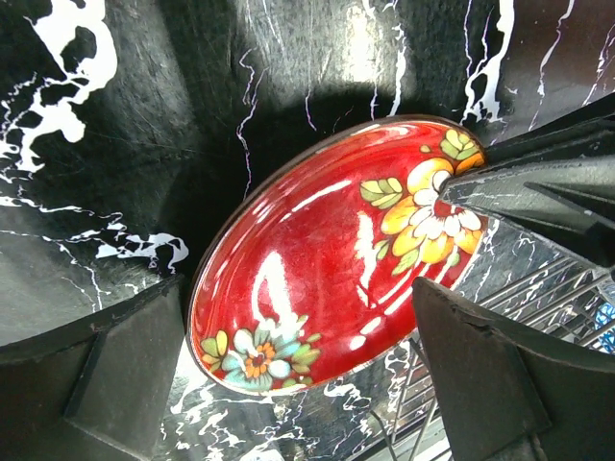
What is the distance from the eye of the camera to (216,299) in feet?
0.47

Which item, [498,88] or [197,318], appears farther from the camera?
[498,88]

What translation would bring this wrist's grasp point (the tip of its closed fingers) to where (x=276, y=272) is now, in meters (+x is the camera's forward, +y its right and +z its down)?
(0.012, -0.012, -0.003)

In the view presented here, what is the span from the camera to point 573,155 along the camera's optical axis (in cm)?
14.1

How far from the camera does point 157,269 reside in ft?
0.47

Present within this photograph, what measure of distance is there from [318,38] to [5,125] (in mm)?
91

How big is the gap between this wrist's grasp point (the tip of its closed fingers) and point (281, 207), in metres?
0.03

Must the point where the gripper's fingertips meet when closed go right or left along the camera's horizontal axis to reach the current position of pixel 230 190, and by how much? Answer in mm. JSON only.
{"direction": "left", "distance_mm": 27}

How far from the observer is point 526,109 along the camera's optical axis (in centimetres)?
18.9

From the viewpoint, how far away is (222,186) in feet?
0.44

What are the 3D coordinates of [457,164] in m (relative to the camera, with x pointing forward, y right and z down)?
(0.165, 0.066, -0.031)

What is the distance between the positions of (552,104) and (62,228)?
0.762ft

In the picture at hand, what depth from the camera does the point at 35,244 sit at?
11.5cm

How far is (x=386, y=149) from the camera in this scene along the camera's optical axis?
0.14 m

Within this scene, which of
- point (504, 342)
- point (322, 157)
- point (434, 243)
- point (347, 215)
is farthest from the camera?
point (434, 243)

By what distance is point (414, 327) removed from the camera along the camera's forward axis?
21.5 cm

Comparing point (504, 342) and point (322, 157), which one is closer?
point (504, 342)

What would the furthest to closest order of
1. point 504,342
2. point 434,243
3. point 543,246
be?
1. point 543,246
2. point 434,243
3. point 504,342

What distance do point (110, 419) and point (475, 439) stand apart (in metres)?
0.09

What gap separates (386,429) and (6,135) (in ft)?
1.42

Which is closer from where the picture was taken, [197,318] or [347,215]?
[197,318]

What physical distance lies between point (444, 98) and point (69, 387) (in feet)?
0.53

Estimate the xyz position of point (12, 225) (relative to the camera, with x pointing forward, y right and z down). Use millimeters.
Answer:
(109, -87, -3)

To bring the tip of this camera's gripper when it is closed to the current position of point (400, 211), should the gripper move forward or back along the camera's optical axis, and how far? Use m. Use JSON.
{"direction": "forward", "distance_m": 0.026}

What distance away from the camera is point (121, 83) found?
0.330ft

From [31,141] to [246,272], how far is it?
0.266 ft

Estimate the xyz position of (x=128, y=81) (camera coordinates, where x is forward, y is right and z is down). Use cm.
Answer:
(10.1, -4.9, -4.2)
